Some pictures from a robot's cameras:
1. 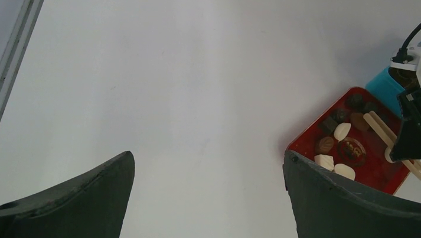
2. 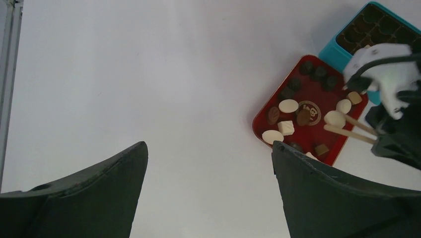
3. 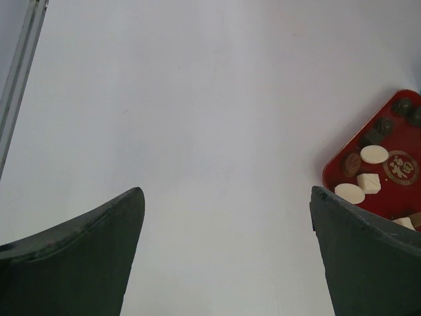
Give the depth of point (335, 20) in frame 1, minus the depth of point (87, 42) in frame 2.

0.130 meters.

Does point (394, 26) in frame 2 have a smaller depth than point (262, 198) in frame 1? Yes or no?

No.

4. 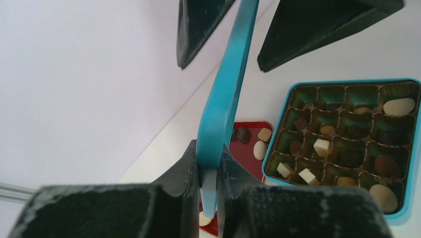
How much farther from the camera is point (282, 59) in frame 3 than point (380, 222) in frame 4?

0.446 meters.

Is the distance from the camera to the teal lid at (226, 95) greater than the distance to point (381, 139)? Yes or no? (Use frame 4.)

No.

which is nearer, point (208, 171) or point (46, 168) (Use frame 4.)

Point (208, 171).

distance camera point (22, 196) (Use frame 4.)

0.624 meters.

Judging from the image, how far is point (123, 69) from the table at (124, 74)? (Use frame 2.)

0.011 meters.

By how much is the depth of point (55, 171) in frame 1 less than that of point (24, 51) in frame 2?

0.072 meters.

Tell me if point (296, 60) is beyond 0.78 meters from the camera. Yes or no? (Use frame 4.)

No.

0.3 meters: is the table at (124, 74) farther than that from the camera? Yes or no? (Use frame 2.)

Yes.

